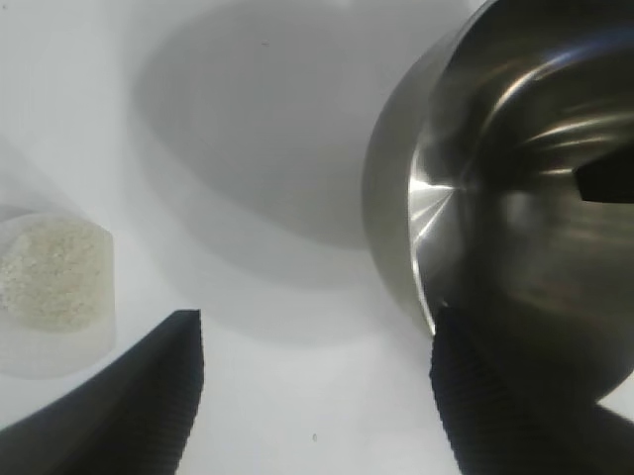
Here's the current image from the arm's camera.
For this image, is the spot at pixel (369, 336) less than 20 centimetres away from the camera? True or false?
False
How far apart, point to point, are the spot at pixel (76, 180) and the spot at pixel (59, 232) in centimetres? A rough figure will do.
3
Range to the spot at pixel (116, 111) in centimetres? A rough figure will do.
30
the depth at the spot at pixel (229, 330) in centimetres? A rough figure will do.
33
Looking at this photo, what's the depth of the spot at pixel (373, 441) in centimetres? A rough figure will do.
37
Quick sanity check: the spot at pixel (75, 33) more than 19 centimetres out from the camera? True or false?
True
